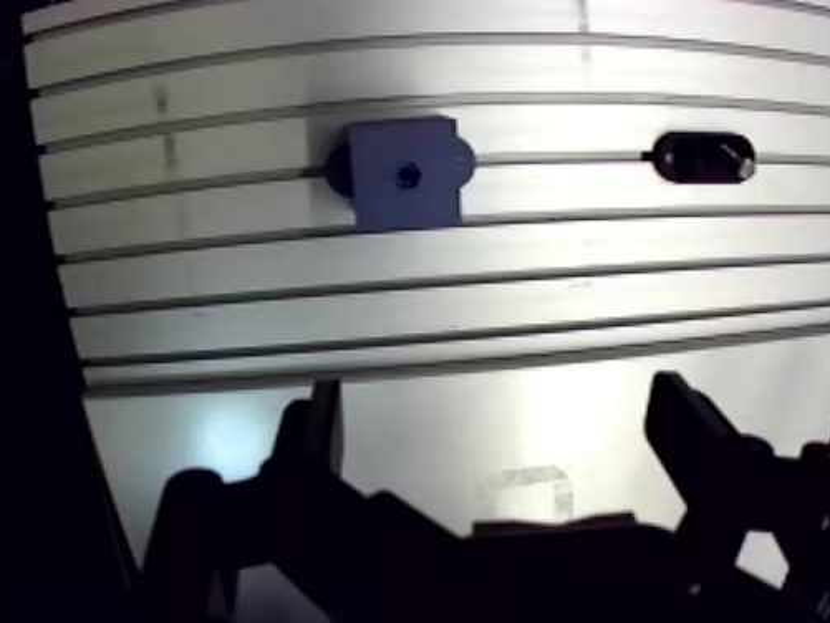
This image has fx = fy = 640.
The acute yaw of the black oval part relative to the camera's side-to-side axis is 5 degrees.
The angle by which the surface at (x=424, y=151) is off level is 1 degree.
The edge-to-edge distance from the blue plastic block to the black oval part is 15.7 centimeters.
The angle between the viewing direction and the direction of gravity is 19 degrees.
